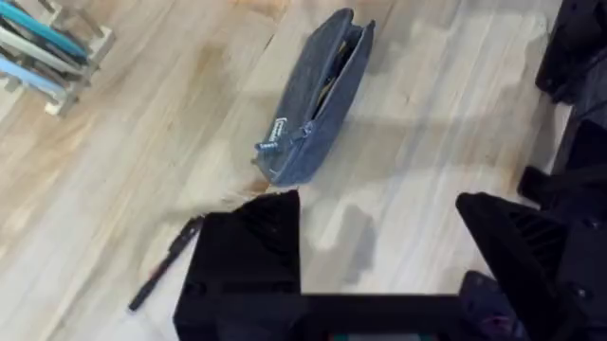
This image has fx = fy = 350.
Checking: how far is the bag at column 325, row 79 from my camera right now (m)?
0.381 m.

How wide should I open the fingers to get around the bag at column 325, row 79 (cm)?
8.4 cm.

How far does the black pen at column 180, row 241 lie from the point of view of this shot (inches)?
16.1 in.

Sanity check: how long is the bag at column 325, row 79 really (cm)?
21.7 cm.

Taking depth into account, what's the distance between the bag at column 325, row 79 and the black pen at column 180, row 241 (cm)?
25.1 cm.

